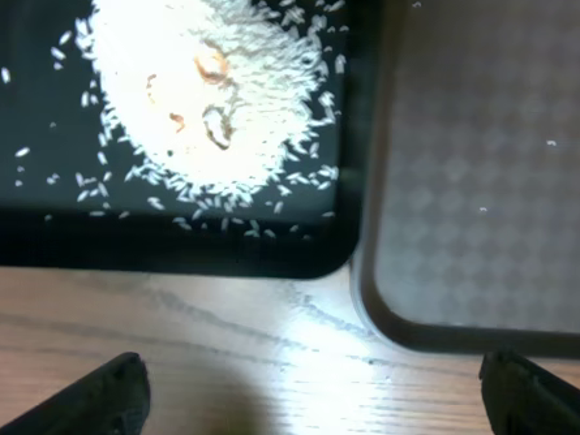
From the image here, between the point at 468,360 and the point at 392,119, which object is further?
the point at 468,360

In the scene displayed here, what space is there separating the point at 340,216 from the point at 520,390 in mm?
156

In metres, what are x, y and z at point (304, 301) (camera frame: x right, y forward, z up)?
(0.009, 0.248, -0.049)

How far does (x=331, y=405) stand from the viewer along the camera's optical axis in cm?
26.3

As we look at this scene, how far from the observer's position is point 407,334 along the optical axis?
0.244m

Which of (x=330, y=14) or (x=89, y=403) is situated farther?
(x=330, y=14)

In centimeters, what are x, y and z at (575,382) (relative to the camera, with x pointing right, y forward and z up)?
(18.1, 25.6, -10.5)

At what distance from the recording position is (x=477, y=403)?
26.0 centimetres

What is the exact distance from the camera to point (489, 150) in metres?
0.224

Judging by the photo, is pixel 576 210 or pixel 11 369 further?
pixel 11 369

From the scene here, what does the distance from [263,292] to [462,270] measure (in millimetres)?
115

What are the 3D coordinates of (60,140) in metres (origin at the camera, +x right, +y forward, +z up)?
(-0.119, 0.226, 0.040)

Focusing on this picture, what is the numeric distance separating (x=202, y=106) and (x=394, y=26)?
0.104m

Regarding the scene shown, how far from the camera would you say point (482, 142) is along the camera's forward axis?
0.223 meters

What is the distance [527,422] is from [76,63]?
23.7cm

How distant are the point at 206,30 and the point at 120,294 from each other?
15.3 centimetres

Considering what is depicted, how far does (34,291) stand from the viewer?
0.248 m

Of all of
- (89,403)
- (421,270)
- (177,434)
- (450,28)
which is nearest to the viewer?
(89,403)

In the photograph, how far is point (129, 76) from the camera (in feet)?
0.702

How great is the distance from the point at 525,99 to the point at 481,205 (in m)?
0.060

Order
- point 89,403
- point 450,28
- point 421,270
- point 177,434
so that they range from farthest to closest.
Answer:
1. point 177,434
2. point 421,270
3. point 450,28
4. point 89,403

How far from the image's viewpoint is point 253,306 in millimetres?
249

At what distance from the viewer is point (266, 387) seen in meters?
0.261
